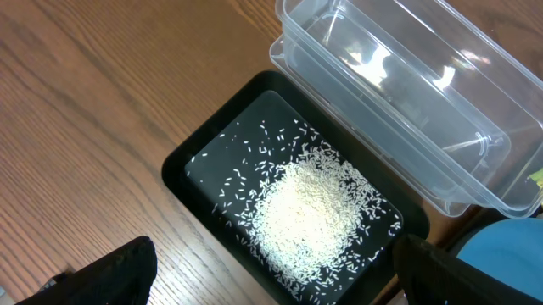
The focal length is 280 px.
What depth would a depth sensor at the camera report for pixel (232, 70) (millimeters)? Leave out the unit. Answer: 366
I want the one farther from the camera, pixel (113, 284) or pixel (202, 113). Answer: pixel (202, 113)
What depth does the camera see pixel (312, 163) at (millimeters)? Leave out the unit. Answer: 349
Depth reading at pixel (120, 70) (millimeters)? Leave out the unit. Answer: 360
Camera-to-pixel (319, 138) range (millimeters)? Leave out the unit. Answer: 354
How far is pixel (113, 284) away from pixel (53, 75) (millimeters)? Leave out the unit. Answer: 400
